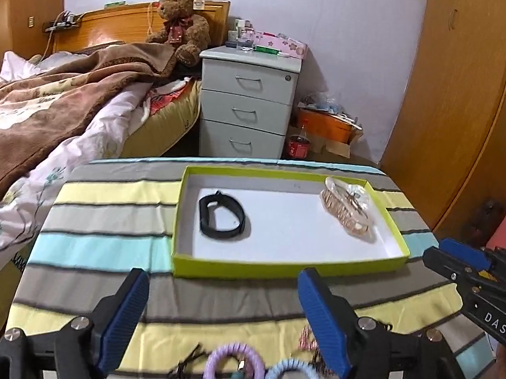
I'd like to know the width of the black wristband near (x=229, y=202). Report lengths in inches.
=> 2.1 inches or so.
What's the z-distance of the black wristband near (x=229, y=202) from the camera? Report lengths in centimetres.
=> About 31.1 centimetres.
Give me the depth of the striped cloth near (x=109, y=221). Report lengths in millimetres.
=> I'd estimate 290 millimetres.
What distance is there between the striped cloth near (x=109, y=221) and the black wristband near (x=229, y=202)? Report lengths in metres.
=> About 0.150 metres, straight-line.
